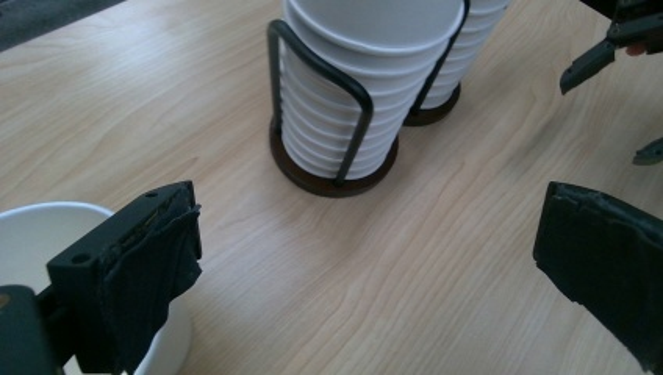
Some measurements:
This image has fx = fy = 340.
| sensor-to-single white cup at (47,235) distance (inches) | 5 |
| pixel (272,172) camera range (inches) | 11 |
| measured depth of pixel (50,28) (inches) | 43 |
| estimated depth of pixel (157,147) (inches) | 10 |
